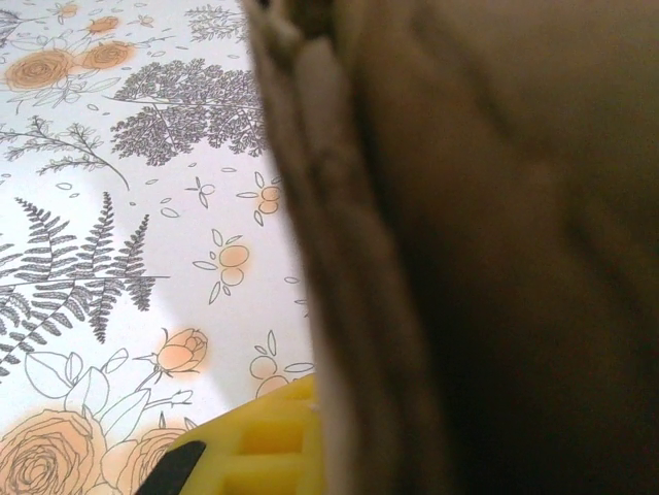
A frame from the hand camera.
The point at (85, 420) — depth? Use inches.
5.5 inches from the camera.
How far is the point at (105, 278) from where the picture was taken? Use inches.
That's 6.7 inches.
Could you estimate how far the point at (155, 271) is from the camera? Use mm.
About 172 millimeters.
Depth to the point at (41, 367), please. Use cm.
Its depth is about 15.1 centimeters.
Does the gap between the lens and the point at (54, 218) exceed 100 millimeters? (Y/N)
Y
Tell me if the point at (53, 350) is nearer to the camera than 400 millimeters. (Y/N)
Y
